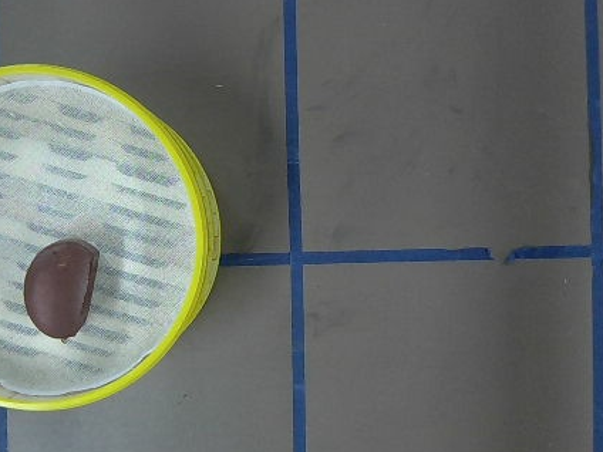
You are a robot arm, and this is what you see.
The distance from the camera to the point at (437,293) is 536 mm.
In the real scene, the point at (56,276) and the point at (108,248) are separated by 47 mm, point to point.
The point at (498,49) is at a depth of 534 mm.
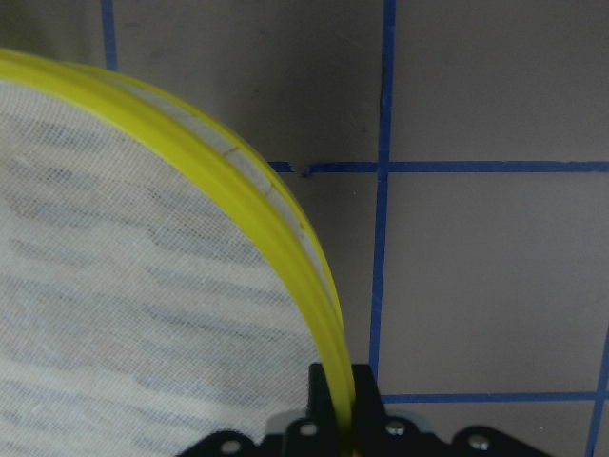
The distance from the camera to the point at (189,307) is 160 mm.
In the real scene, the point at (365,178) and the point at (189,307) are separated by 273 mm, point to point.
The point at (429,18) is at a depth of 374 mm.
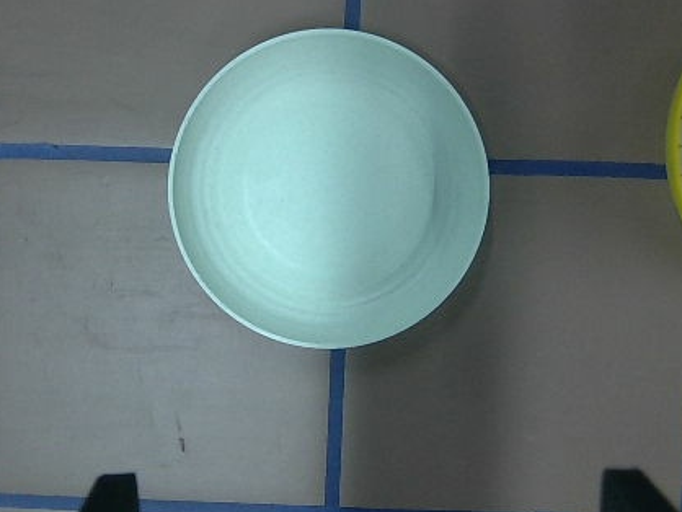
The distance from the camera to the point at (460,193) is 481 mm.
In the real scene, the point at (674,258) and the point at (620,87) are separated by 118 mm, point to point.
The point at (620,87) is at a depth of 489 mm.
